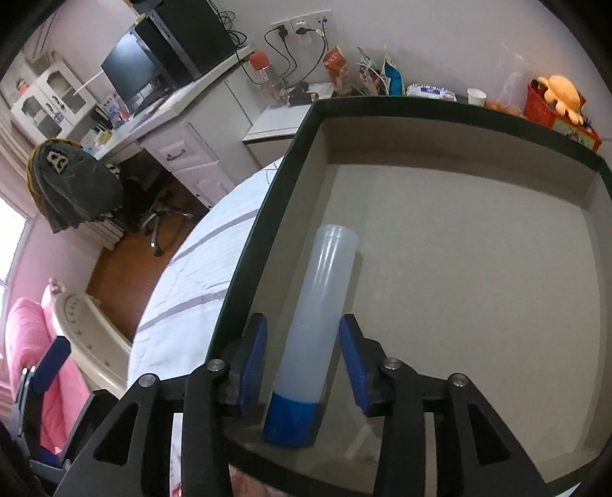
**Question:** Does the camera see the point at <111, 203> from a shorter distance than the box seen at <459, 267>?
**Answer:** No.

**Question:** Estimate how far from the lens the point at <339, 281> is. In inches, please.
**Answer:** 4.9 inches.

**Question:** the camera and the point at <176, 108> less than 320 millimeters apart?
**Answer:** No.

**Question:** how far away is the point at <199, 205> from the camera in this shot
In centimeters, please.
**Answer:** 138.3 centimeters.

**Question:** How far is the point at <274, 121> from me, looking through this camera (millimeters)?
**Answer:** 771 millimeters.

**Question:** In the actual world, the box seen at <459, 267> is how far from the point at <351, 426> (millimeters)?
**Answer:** 113 millimeters.

